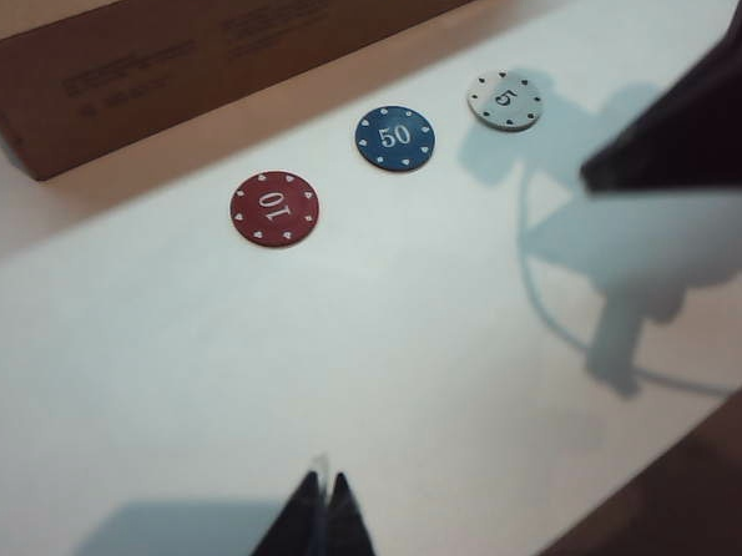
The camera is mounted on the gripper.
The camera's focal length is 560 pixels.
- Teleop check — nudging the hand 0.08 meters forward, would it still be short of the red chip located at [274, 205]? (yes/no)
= Yes.
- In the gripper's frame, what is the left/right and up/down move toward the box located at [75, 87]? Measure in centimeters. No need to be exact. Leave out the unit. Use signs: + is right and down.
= -11, -3
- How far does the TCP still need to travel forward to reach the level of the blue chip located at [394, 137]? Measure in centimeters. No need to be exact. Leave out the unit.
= 21
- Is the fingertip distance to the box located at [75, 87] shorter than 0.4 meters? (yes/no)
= Yes.
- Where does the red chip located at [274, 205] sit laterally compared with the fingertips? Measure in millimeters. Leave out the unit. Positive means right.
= -38
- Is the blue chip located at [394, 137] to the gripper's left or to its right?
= right
